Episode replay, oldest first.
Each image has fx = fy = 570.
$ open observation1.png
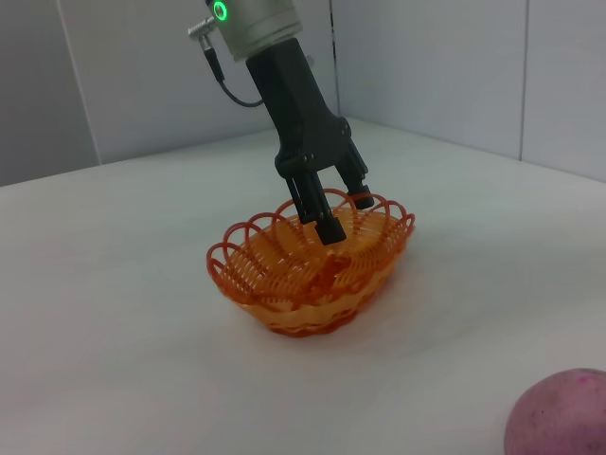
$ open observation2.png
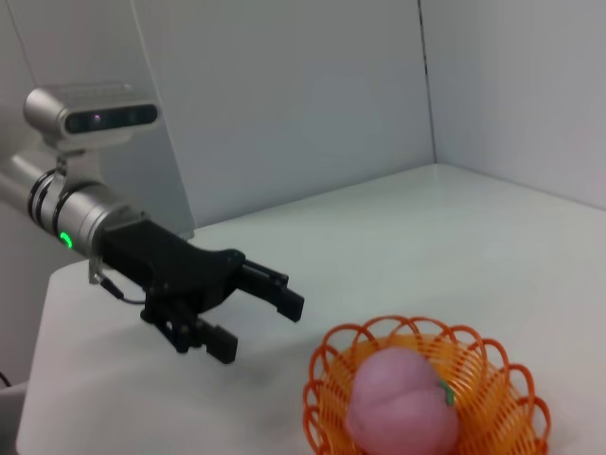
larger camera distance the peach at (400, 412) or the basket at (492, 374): the basket
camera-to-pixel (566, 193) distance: 0.68 meters
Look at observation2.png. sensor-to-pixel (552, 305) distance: 0.47 meters
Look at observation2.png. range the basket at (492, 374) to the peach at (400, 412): 0.08 meters
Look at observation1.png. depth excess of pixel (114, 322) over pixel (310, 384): 0.08 meters
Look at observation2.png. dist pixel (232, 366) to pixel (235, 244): 0.30 meters
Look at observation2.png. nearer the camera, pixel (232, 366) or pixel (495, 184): pixel (232, 366)
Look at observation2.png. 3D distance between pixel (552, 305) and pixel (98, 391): 0.37 meters
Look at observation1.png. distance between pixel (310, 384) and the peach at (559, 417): 0.13 meters
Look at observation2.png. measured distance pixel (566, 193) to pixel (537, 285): 0.23 meters
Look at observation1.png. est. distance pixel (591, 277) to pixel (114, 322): 0.33 meters
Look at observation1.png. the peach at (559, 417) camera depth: 0.23 meters
